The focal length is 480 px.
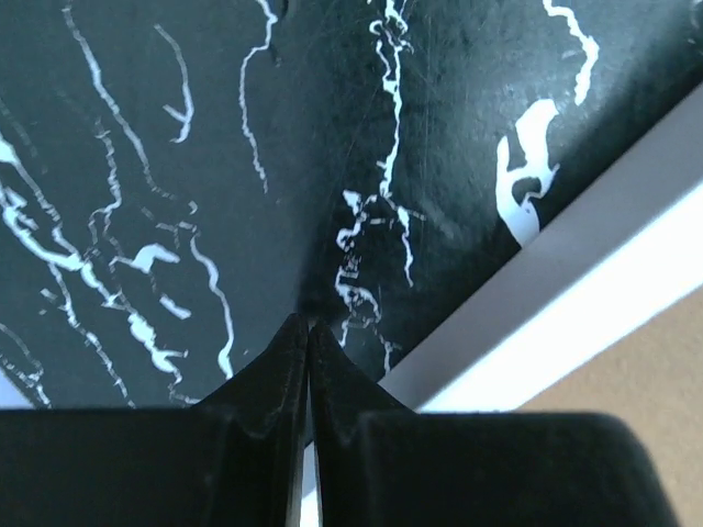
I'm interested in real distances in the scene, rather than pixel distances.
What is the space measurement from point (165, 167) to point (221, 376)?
0.082 meters

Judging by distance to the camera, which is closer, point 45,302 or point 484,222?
point 484,222

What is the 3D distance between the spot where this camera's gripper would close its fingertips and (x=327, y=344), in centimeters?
3.4

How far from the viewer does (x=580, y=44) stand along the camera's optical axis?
0.099 meters

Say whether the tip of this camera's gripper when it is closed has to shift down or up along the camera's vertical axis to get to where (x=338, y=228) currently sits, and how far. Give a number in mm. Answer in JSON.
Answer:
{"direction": "up", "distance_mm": 29}

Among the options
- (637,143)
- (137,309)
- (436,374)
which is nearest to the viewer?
(637,143)

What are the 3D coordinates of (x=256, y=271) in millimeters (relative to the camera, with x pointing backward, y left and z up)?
(-142, 29, -3)

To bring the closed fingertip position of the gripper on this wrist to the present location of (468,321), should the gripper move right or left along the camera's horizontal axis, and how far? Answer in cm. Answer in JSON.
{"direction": "right", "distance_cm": 4.5}

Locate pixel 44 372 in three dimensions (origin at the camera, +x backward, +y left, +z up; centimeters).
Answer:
(-18.5, 12.6, -4.5)

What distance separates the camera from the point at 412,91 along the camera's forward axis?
10.7cm

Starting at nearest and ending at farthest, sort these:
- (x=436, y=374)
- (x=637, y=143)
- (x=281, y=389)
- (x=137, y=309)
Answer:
1. (x=281, y=389)
2. (x=637, y=143)
3. (x=436, y=374)
4. (x=137, y=309)

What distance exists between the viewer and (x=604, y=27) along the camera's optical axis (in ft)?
0.317

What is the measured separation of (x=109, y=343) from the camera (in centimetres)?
16.8

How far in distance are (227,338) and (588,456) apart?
0.462ft

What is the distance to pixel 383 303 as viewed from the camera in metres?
0.143

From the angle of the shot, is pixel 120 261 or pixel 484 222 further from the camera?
pixel 120 261

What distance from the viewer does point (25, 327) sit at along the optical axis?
0.170 m

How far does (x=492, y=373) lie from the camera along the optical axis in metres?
0.120

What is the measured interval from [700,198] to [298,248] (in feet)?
0.297

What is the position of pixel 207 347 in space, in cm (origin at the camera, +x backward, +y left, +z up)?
(-16.4, 5.1, -3.0)

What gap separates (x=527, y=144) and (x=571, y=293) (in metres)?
0.035

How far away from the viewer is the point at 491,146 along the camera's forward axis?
11.2 centimetres

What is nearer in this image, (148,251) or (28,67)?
(28,67)

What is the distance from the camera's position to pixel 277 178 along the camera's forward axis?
0.403ft

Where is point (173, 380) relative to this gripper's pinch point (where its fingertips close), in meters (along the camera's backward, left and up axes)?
(-0.028, 0.055, -0.026)

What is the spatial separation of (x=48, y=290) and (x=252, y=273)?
7.7 centimetres

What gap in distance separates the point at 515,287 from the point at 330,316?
56 mm
